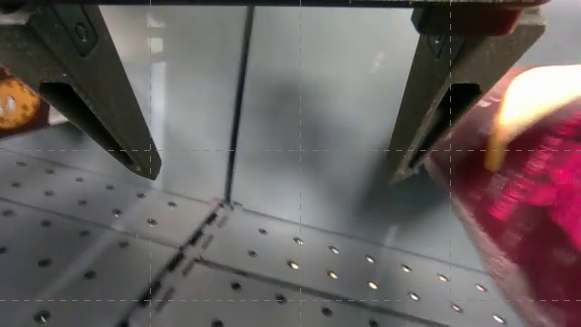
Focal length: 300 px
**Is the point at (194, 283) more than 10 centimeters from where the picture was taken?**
Yes

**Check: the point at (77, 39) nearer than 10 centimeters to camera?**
Yes

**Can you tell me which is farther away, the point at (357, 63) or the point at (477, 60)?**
The point at (357, 63)

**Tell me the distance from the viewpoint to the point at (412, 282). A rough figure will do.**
21 centimeters

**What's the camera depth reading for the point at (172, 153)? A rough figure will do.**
24 centimeters

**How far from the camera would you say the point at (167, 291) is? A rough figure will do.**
17 centimeters

